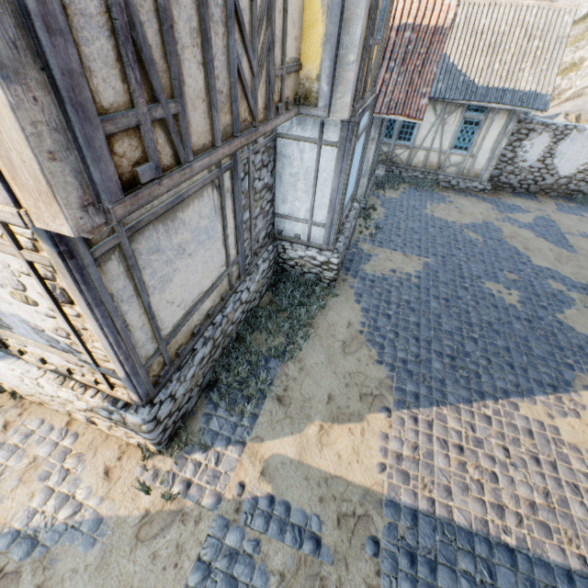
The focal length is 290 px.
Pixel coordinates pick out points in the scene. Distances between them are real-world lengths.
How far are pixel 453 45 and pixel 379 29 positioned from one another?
29.1 feet

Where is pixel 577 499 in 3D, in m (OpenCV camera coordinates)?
(4.41, 3.20, 4.58)

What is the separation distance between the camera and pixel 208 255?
4.73 meters

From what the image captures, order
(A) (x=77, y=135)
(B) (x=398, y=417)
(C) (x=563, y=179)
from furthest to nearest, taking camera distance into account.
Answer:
1. (C) (x=563, y=179)
2. (B) (x=398, y=417)
3. (A) (x=77, y=135)

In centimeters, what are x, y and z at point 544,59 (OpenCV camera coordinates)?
(952, -893, 1118)

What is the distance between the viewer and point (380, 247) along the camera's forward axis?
961 cm

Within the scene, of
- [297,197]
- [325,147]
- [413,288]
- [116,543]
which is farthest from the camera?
[413,288]

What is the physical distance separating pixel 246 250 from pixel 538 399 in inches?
259

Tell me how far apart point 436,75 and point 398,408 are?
13.3 metres

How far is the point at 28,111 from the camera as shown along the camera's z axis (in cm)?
151

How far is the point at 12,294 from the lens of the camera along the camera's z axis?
329 cm

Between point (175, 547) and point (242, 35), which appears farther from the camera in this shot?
point (175, 547)

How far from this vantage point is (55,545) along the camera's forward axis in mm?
3775

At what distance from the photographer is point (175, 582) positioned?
3.60 m

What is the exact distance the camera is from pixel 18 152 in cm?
162

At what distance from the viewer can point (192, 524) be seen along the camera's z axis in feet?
13.2

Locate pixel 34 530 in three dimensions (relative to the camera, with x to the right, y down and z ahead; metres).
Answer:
(-3.41, 3.11, 3.87)

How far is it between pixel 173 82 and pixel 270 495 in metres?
5.09

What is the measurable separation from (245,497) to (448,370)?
4606mm

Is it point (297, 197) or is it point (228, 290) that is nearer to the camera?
point (228, 290)

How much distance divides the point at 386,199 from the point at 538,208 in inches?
270

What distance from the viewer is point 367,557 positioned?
154 inches
